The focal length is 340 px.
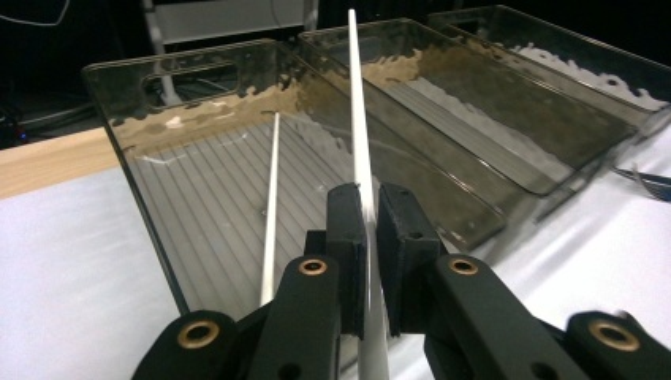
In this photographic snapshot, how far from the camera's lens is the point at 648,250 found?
278 millimetres

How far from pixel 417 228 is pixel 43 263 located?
245 mm

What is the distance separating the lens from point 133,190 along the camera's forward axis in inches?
6.52

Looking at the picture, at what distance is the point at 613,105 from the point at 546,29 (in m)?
0.211

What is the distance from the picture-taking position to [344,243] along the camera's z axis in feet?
0.253

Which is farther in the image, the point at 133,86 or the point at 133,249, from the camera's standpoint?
the point at 133,86

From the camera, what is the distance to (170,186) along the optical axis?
271 millimetres

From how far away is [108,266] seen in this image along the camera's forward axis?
21.7 centimetres

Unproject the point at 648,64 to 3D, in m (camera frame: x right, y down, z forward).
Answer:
(0.348, -0.140, 0.380)

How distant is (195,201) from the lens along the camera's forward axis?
0.262m

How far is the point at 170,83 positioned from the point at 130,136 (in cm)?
5.6

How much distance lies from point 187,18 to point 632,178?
1.533 meters

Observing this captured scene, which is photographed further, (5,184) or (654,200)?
(654,200)

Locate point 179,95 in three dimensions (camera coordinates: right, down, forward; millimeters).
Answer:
(-137, -82, 300)

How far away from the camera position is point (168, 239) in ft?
0.773

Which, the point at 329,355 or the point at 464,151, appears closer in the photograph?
the point at 329,355

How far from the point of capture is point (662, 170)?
1.190 ft
